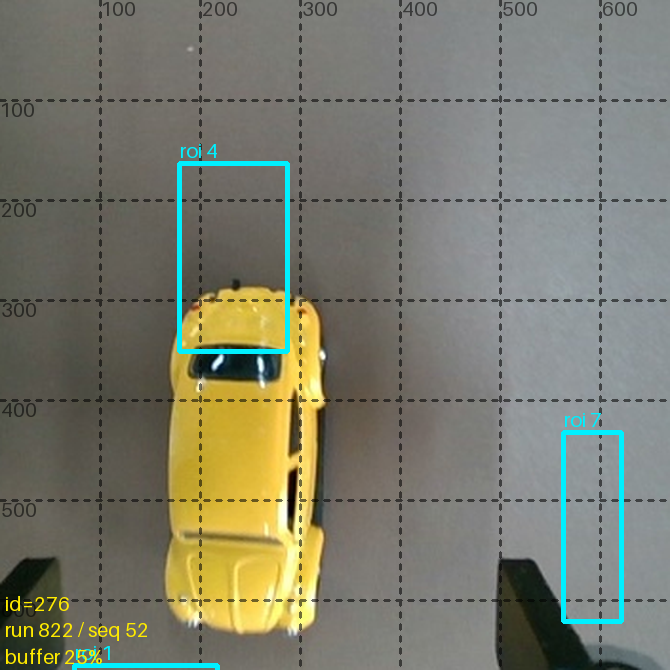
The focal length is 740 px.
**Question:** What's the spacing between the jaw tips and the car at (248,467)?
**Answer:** roughly 1.6 inches

